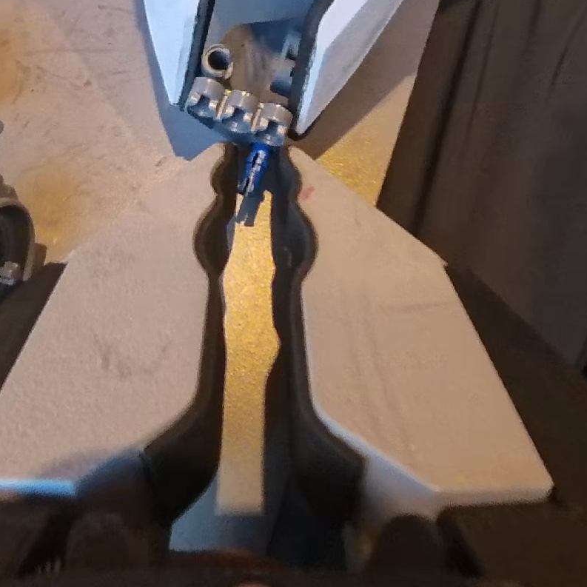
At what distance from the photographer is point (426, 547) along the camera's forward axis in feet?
0.21

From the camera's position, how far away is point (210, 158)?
0.391 feet

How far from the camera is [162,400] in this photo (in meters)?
0.07

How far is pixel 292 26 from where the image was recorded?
0.14m

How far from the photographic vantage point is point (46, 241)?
14.4 centimetres

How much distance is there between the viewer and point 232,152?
12.3cm

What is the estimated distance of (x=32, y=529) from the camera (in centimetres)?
6.3

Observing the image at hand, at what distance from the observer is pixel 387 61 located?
6.34 inches
